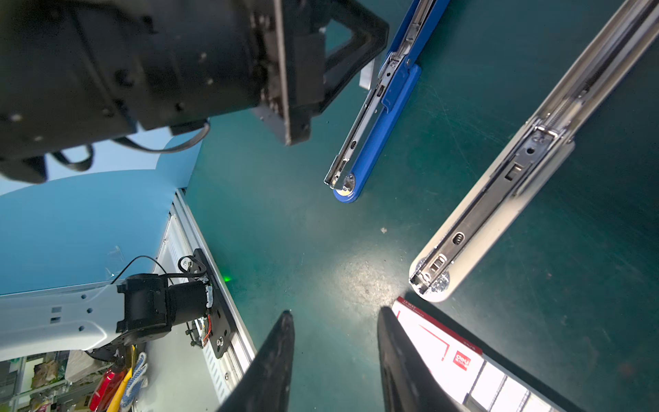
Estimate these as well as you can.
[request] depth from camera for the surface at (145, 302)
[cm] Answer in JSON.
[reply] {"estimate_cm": 34.2}
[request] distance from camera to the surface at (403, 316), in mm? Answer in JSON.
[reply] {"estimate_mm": 201}
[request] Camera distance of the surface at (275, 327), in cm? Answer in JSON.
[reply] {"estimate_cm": 8.0}
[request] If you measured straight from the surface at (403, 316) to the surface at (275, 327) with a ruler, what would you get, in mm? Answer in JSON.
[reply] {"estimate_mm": 158}
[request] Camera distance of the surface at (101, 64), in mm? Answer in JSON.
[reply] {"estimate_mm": 74}
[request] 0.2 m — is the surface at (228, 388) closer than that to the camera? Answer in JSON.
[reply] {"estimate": false}
